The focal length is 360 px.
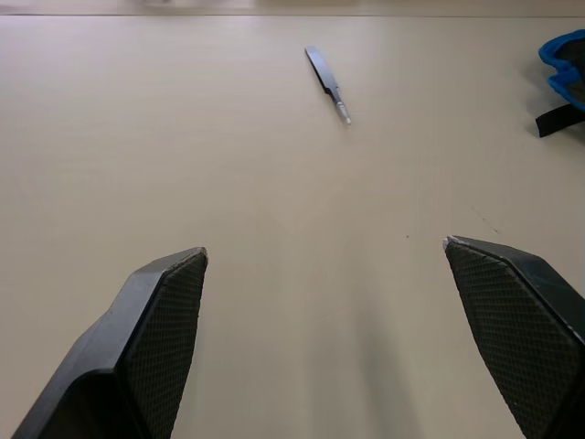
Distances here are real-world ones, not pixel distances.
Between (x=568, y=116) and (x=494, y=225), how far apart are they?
0.12 m

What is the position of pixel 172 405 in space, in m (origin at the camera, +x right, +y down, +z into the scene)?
(-0.025, 0.038, 0.072)

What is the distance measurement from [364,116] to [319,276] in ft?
0.42

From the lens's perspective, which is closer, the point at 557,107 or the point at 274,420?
the point at 274,420

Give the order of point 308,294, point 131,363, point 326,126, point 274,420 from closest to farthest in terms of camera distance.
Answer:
point 131,363 < point 274,420 < point 308,294 < point 326,126

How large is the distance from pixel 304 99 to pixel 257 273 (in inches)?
5.71

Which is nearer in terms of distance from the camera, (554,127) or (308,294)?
(308,294)

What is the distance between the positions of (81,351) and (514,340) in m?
0.08

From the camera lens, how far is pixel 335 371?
136 mm

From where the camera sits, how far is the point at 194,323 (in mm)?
89

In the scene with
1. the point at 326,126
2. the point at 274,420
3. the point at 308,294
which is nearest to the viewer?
the point at 274,420

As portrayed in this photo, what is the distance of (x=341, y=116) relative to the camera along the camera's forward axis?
24.1 cm

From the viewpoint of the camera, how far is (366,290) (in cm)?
15.8

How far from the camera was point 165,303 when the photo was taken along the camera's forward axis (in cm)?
7.1

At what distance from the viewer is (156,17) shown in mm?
343

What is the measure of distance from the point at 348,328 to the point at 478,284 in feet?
0.24

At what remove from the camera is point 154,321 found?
0.07 metres

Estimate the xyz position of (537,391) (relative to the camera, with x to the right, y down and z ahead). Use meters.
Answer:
(0.045, 0.032, 0.065)

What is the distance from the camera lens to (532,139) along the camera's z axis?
0.23 metres

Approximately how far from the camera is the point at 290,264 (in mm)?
165

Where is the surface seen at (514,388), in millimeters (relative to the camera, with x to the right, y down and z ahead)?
(45, 35, 72)

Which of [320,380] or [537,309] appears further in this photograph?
[320,380]
